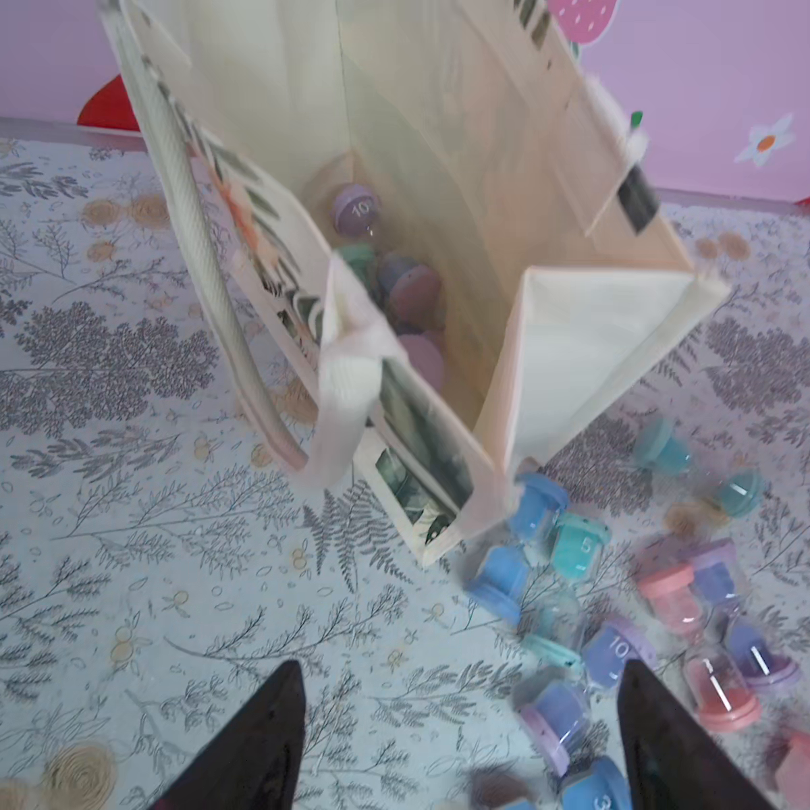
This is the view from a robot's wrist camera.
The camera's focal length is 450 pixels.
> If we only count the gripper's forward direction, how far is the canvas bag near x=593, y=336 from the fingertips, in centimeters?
9.3 cm.
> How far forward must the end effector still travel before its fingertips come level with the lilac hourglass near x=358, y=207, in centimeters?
33.0 cm.
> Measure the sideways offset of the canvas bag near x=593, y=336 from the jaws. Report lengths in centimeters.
4.4 cm to the right.
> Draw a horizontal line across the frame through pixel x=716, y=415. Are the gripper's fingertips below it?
Yes.
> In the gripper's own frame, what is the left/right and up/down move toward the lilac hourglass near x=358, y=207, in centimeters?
8.7 cm to the left and 6.6 cm up.
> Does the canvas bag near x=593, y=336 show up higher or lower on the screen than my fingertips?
Higher.
